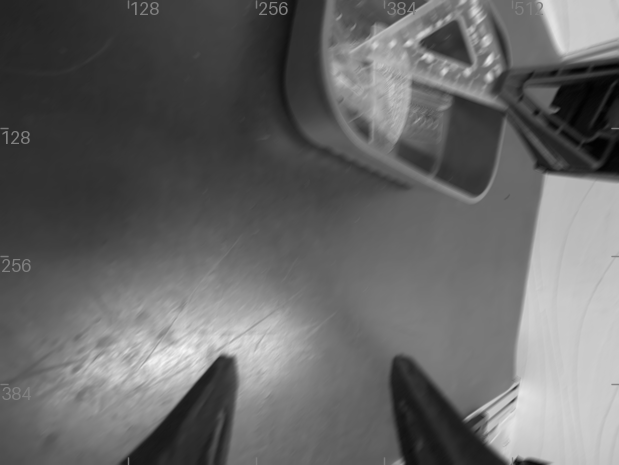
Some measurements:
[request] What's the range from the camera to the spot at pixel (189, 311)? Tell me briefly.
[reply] About 173mm from the camera.
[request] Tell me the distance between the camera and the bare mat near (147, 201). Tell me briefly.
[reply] Depth: 153mm.
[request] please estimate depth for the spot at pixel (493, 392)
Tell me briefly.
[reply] Close to 543mm.
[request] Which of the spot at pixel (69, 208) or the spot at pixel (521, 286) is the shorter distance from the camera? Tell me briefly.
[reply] That's the spot at pixel (69, 208).
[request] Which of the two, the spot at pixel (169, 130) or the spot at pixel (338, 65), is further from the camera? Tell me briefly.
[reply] The spot at pixel (338, 65) is farther.
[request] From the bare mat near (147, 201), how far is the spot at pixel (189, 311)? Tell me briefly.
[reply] Straight line: 70mm.
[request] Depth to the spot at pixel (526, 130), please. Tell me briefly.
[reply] The spot at pixel (526, 130) sits about 174mm away.
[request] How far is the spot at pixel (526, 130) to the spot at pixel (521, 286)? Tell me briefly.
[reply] ~538mm
